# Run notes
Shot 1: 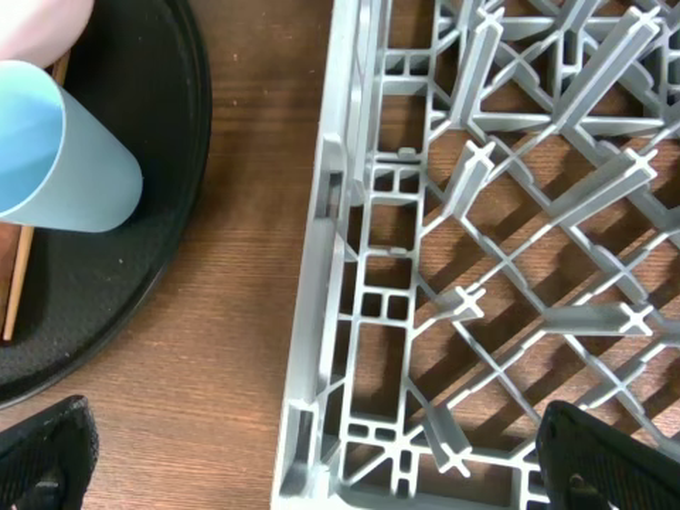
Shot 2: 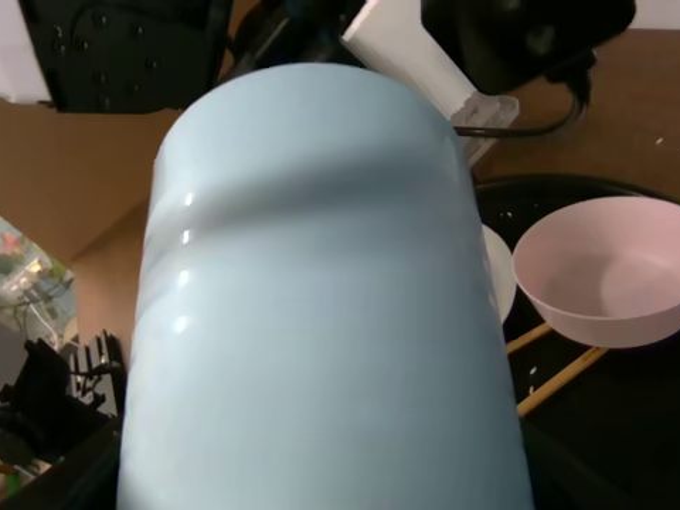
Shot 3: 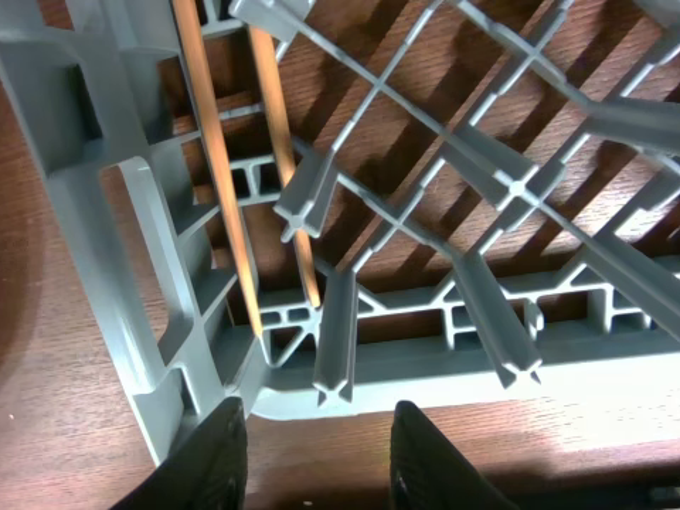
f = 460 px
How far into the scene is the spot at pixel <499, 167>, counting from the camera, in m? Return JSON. {"answer_m": 0.110}
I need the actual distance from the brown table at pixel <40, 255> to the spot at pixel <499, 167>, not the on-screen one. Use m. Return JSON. {"answer_m": 0.227}
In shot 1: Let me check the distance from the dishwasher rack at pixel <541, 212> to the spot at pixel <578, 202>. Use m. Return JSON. {"answer_m": 0.053}
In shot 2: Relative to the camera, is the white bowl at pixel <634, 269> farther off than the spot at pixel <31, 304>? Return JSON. {"answer": false}
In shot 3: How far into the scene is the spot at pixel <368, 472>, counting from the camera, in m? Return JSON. {"answer_m": 0.270}
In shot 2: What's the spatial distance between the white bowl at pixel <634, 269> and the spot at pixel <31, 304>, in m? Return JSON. {"answer_m": 2.203}
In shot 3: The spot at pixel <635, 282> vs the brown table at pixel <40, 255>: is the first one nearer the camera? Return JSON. {"answer": true}
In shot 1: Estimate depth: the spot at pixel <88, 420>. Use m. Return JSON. {"answer_m": 0.090}
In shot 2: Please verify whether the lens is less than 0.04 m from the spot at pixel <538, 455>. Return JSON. {"answer": false}
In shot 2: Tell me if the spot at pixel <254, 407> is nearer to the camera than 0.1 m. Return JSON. {"answer": true}
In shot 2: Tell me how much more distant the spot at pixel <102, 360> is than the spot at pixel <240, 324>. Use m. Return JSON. {"answer_m": 0.517}
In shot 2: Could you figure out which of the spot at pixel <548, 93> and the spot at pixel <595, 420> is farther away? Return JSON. {"answer": "spot at pixel <548, 93>"}
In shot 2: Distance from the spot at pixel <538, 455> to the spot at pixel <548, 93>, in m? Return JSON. {"answer_m": 0.572}
